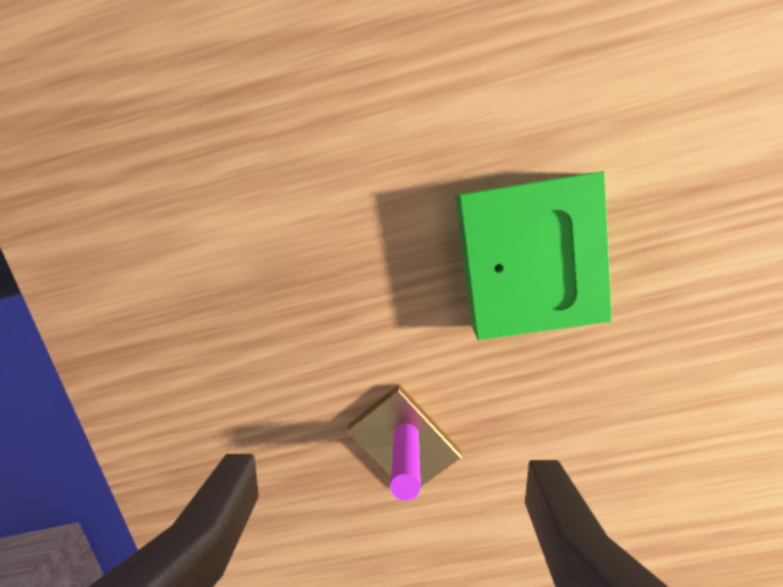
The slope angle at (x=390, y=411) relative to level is 0 deg.
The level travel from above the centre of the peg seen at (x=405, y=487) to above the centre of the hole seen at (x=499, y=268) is 0.144 m.
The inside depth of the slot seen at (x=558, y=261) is 0.004 m.
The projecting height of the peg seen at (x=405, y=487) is 0.059 m.
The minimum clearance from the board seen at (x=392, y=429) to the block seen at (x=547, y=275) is 0.070 m.
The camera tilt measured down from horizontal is 76 deg.
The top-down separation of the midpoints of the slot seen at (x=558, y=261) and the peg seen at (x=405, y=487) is 0.166 m.
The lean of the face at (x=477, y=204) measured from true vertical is 90 deg.
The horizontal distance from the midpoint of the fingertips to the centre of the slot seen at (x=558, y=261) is 0.104 m.
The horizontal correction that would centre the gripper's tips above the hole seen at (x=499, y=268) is 0.068 m.
